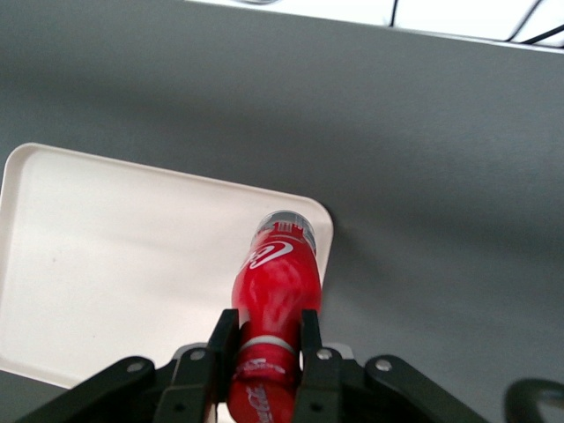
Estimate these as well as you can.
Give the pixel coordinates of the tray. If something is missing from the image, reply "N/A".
106,263
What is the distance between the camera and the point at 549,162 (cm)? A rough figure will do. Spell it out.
Thirty-three centimetres.
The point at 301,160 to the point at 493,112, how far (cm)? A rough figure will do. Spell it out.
Twenty centimetres.
